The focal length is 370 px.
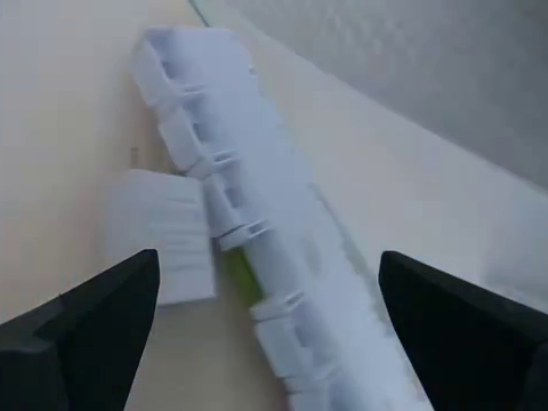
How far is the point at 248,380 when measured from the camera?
155 millimetres

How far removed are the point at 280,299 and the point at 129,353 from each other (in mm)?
61

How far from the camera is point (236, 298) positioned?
158 mm

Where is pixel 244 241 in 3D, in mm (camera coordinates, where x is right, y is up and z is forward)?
(-11, -13, 132)

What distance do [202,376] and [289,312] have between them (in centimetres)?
4.7

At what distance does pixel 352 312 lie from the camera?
137 mm

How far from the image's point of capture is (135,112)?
181 mm

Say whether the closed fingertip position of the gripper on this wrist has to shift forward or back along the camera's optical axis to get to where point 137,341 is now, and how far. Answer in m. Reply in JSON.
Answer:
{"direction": "back", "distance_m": 0.024}

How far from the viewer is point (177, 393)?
133mm

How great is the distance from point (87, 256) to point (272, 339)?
7.5cm

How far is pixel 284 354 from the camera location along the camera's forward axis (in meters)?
0.131

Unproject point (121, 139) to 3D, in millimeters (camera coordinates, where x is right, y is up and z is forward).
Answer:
(-72, 31, 168)

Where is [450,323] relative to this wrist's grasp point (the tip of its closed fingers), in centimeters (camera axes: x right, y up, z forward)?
(3.7, -0.6, -2.9)

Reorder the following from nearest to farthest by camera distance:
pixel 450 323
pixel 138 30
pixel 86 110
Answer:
pixel 450 323 → pixel 86 110 → pixel 138 30

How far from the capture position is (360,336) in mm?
134

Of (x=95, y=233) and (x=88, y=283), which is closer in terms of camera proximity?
(x=88, y=283)

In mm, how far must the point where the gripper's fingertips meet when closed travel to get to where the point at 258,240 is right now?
27

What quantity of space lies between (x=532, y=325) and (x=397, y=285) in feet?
0.110

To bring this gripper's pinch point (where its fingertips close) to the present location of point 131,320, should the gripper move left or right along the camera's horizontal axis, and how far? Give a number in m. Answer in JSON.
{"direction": "left", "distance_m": 0.032}

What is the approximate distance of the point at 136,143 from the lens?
0.567 ft

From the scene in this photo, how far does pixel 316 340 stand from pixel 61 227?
102 mm

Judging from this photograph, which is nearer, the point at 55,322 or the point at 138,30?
the point at 55,322

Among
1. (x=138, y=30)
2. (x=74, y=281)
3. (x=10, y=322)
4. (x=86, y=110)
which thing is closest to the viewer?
(x=10, y=322)

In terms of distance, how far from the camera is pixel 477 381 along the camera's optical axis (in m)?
0.074

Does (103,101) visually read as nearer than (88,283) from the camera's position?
No

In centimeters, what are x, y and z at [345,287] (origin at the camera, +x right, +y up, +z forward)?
(2.6, -3.0, 14.1)
